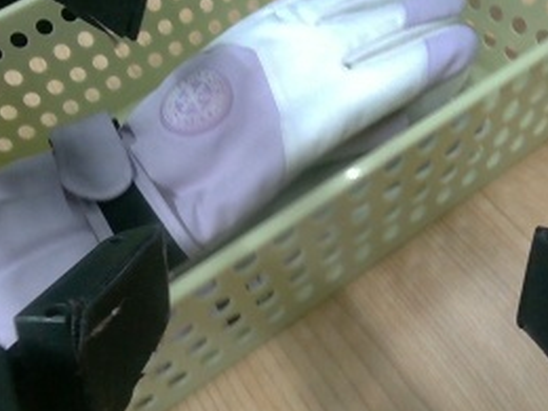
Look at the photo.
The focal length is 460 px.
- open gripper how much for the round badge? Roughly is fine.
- ~3 cm.
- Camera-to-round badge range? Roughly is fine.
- ~18 cm.
